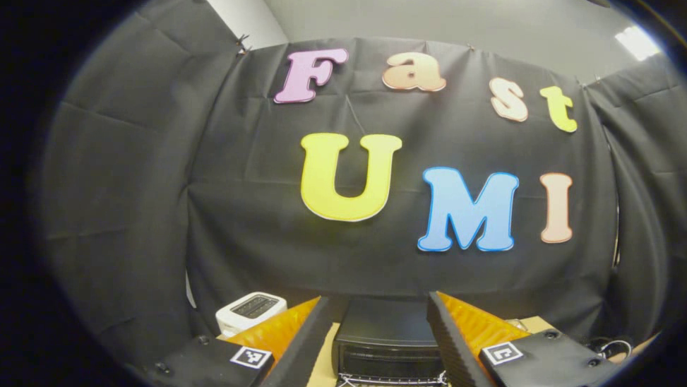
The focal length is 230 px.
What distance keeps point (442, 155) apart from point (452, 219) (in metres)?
0.258

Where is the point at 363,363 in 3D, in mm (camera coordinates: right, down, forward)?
(34, 511, 436)

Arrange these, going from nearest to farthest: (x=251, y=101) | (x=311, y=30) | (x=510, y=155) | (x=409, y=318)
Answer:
(x=409, y=318), (x=510, y=155), (x=251, y=101), (x=311, y=30)

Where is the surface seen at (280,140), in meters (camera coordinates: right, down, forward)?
(-0.246, -0.228, 0.827)

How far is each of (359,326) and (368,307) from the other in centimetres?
11.1

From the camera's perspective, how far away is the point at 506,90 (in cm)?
68.6

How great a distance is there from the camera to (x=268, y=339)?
87 millimetres

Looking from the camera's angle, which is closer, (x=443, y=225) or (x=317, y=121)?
(x=443, y=225)

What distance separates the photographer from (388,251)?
713 mm

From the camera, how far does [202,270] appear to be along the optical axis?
30.78 inches

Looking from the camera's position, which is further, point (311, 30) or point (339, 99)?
point (311, 30)

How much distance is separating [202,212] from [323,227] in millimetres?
523

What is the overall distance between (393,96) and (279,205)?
62.0 cm

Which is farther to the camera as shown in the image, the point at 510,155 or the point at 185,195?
the point at 185,195

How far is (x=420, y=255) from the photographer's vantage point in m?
0.693

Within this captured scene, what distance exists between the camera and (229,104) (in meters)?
0.879

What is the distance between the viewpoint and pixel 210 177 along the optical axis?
828mm

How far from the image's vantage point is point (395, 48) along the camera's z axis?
0.802m

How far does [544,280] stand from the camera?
566 millimetres

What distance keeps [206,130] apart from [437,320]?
110.3 cm

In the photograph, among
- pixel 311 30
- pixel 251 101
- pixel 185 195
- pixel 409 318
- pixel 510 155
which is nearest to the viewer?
pixel 409 318

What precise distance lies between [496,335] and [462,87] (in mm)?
952

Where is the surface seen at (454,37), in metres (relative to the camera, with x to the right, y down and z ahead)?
(0.997, -1.731, 1.479)
